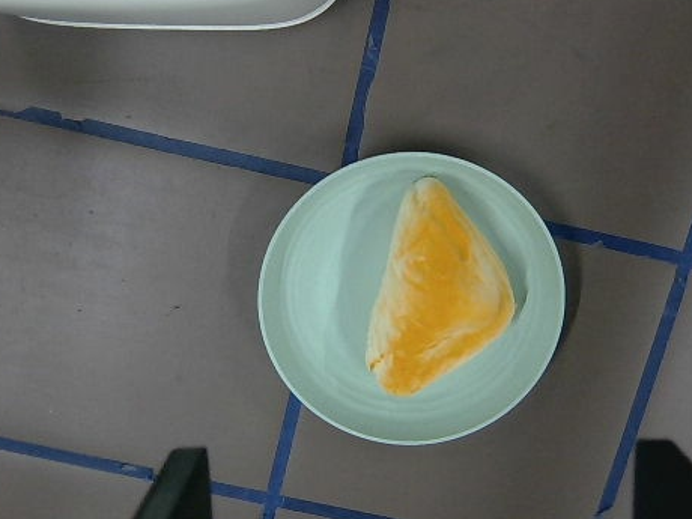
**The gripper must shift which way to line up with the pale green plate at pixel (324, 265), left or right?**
left

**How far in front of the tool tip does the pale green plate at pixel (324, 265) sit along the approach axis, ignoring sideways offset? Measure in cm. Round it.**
approx. 30 cm

